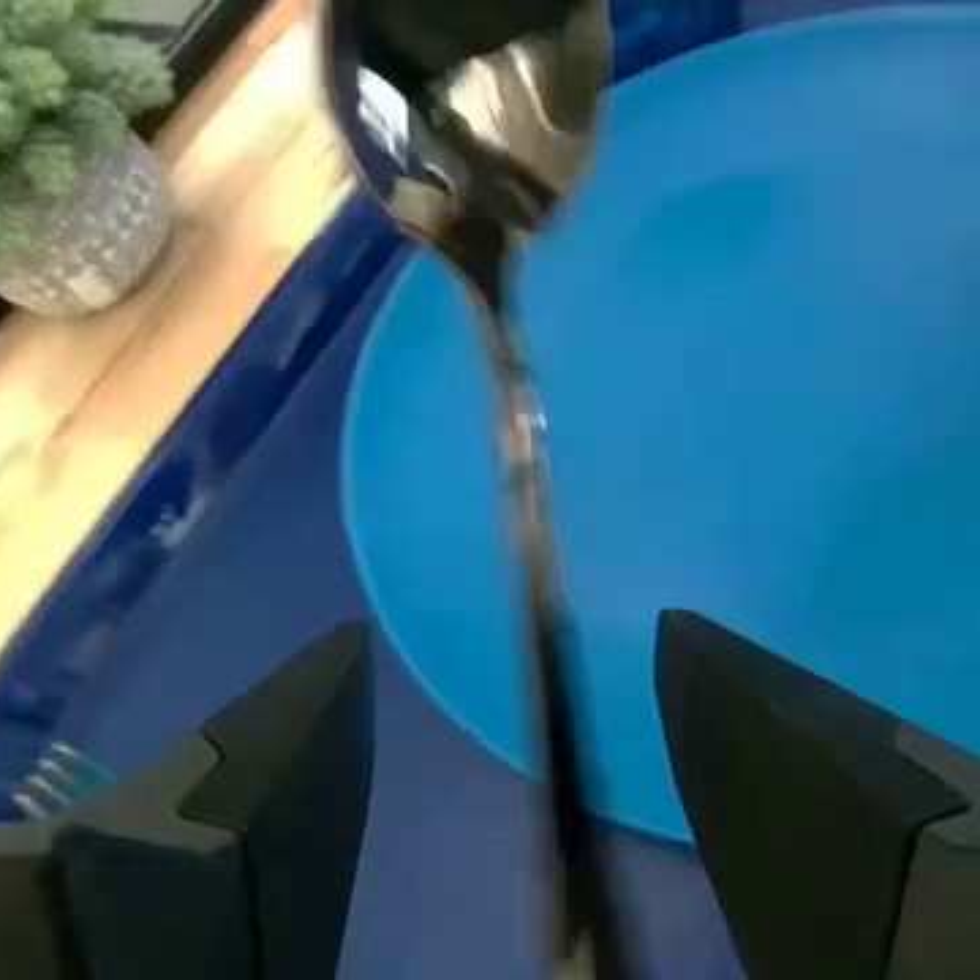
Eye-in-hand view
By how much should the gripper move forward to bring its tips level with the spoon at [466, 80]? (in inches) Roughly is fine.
1 inch
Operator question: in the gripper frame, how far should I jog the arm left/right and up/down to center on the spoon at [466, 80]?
left 0.006 metres, then up 0.067 metres
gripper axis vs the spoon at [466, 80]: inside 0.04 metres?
no
